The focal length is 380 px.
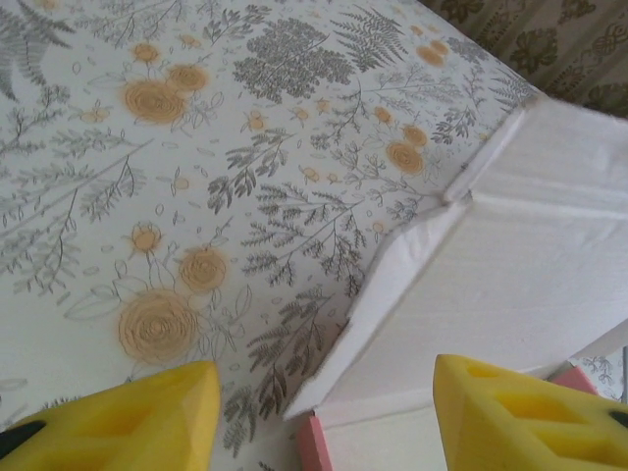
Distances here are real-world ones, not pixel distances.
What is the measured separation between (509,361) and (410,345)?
0.305 feet

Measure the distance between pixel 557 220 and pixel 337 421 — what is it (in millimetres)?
147

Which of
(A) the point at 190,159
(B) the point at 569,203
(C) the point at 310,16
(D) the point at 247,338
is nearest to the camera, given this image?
(B) the point at 569,203

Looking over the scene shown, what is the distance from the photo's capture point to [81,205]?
0.732ft

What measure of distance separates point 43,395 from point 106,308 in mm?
46

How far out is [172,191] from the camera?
0.250 metres

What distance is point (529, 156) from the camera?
0.092 metres

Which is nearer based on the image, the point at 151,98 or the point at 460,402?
the point at 460,402

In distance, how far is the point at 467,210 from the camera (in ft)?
0.327

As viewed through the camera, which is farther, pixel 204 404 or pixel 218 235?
pixel 218 235

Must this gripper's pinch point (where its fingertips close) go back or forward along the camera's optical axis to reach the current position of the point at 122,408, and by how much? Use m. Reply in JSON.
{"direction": "back", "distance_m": 0.021}

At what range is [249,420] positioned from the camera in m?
0.197

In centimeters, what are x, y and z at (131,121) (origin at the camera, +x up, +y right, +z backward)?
(8.1, -13.1, -26.8)

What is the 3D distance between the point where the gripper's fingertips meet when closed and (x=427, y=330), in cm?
6.7

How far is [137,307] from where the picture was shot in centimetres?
20.5

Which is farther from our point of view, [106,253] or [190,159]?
[190,159]

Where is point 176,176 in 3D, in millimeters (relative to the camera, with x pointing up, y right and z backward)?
(41, -95, -258)

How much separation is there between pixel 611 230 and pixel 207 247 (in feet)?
0.663

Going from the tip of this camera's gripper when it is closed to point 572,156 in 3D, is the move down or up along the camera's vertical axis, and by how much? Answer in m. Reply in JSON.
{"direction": "up", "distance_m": 0.055}

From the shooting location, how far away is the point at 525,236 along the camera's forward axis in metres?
0.118

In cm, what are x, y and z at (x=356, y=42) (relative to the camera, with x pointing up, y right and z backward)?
(22.5, 4.6, -44.3)

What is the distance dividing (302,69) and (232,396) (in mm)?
307

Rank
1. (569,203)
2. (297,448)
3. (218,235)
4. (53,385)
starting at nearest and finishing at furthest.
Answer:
(569,203), (53,385), (297,448), (218,235)

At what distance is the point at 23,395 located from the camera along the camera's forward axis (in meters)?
0.168

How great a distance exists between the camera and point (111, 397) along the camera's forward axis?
7.3cm

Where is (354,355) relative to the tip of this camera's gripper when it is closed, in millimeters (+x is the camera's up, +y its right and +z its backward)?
(-10, 12, -49)

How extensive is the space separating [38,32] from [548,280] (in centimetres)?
36.3
